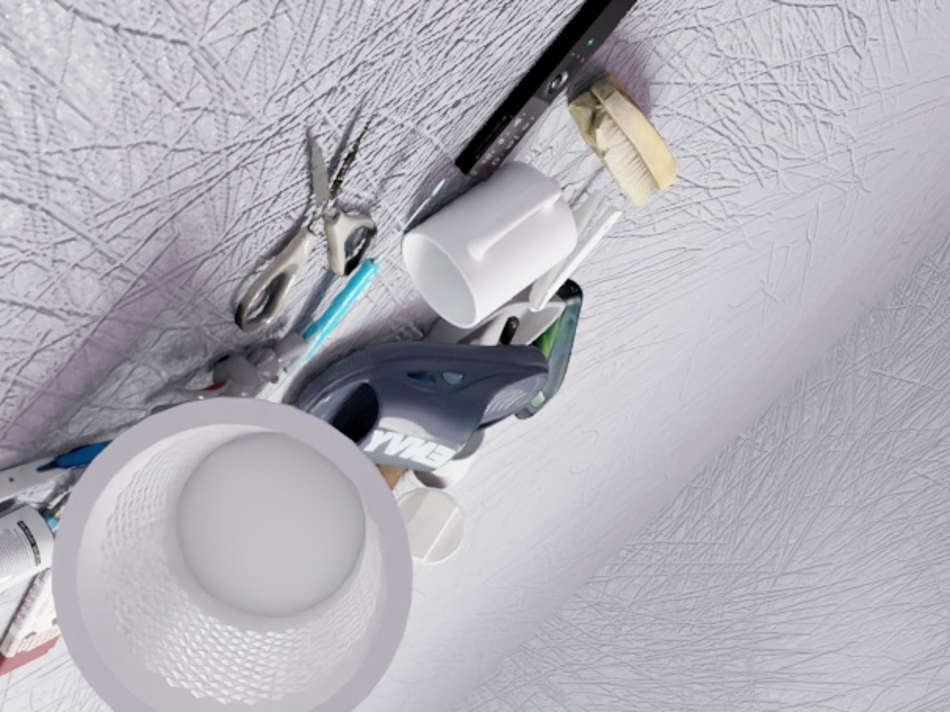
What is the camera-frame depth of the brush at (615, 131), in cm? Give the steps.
Edge pixels: (582, 86), (661, 191)
True size across the line of sight ≈ 9.3 cm
Size in the image = √((661 - 582)² + (191 - 86)²) = 131 px
Focal length ≈ 1440 px
Distance = focal length × true size / size in the image = 1440 × 9.3 / 131 = 102.2 cm
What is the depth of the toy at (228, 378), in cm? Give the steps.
Edge pixels: (148, 402), (303, 356)
True size across the line of sight ≈ 9.9 cm
Size in the image = √((303 - 148)² + (402 - 356)²) = 162 px
Distance = focal length × true size / size in the image = 1440 × 9.9 / 162 = 88.0 cm
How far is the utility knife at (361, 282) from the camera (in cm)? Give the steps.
Edge pixels: (430, 195), (292, 374)
True size across the line of sight ≈ 14.0 cm
Size in the image = √((430 - 292)² + (374 - 195)²) = 226 px
Distance = focal length × true size / size in the image = 1440 × 14.0 / 226 = 89.2 cm
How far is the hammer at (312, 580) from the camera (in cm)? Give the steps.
Edge pixels: (291, 436), (291, 711)
True size across the line of sight ≈ 25.9 cm
Size in the image = 711 - 436 = 275 px
Distance = focal length × true size / size in the image = 1440 × 25.9 / 275 = 135.6 cm
